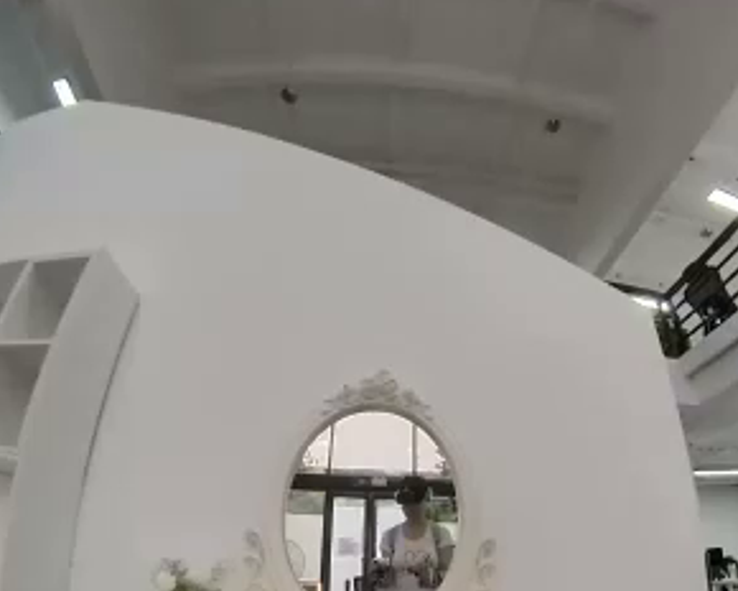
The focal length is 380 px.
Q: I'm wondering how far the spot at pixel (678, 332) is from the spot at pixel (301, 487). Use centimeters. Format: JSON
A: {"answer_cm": 410.1}
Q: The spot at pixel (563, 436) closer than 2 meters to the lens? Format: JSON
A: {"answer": true}
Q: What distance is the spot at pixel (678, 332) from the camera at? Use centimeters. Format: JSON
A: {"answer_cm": 324.2}
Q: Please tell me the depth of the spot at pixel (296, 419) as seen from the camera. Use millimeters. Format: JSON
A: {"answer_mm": 1014}
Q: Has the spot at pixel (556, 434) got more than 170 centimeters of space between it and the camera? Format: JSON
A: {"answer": false}
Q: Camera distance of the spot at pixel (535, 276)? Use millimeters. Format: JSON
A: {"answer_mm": 1373}
